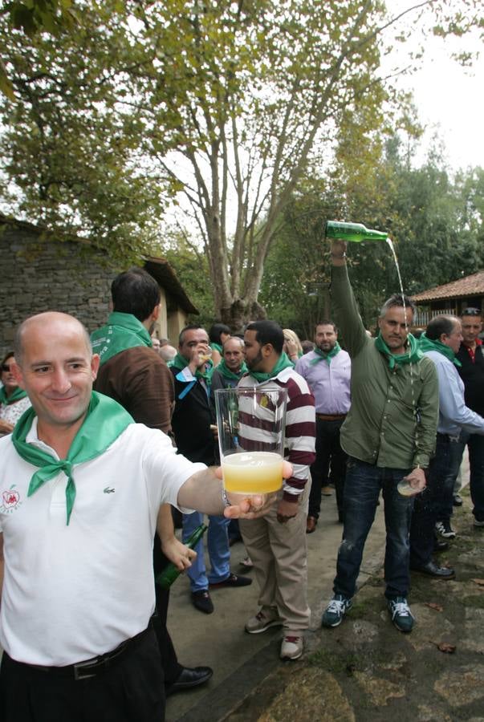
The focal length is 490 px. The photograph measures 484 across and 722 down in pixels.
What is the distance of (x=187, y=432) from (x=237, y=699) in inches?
73.5

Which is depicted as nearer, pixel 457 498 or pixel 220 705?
pixel 220 705

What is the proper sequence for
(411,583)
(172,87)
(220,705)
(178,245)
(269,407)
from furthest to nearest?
(178,245) → (172,87) → (411,583) → (220,705) → (269,407)

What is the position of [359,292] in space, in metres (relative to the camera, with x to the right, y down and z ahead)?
(7.16, -4.16, 29.91)

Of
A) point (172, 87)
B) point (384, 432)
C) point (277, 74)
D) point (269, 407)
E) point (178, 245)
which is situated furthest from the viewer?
point (178, 245)

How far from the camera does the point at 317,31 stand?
11695mm

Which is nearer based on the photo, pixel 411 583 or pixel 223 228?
pixel 411 583

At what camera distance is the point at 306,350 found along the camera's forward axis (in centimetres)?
912

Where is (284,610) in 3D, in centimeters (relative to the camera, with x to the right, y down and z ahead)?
(27, 159, 314)

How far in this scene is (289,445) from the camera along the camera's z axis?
3.04 m

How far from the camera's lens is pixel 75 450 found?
1.50 meters

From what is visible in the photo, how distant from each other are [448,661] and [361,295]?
28.2 m

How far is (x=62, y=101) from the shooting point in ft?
27.1

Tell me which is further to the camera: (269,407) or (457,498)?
(457,498)

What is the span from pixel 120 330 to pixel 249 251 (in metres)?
14.2

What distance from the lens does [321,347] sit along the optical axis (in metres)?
5.71

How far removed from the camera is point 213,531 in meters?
4.00

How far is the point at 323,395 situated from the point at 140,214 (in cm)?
492

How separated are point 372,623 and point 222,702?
48.1 inches

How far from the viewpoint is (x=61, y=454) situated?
1.58m

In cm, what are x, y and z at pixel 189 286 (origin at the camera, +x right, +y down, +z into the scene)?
(-400, -569, 3775)

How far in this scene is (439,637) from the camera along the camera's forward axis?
324cm

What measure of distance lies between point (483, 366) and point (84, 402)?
4691mm
